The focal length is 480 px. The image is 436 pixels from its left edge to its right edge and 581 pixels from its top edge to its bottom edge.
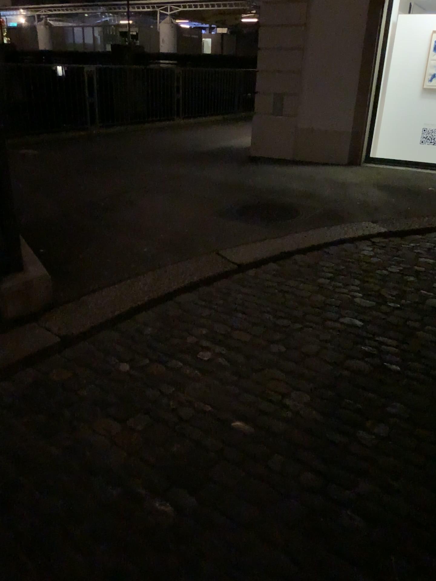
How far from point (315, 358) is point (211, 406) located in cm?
62

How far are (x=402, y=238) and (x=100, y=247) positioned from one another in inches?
97.4

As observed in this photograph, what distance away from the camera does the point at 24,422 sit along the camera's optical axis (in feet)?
6.53

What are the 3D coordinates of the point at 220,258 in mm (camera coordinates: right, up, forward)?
(24, 189, 3592)

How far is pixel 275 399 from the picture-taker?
2.11 meters

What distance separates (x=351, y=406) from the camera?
205 centimetres

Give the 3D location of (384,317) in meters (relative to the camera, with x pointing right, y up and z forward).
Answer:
(0.96, -0.19, 2.78)

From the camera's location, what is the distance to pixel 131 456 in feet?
5.91

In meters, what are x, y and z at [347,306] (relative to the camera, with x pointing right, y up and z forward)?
(0.79, -0.13, 2.92)

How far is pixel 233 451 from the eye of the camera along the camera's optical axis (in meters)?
1.82

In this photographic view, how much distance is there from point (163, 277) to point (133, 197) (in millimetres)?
1790

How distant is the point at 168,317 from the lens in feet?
9.30

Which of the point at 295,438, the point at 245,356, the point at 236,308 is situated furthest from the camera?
the point at 236,308

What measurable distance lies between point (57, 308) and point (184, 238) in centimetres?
139

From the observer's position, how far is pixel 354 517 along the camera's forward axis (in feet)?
5.05

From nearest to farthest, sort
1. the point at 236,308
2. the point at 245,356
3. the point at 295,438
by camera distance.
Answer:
the point at 295,438
the point at 245,356
the point at 236,308

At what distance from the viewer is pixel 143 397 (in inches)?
84.6

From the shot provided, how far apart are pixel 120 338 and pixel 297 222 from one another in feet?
7.58

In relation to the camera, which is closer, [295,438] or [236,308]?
[295,438]

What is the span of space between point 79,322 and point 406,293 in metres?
2.02

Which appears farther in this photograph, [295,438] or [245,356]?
[245,356]

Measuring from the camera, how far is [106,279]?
3.18 meters
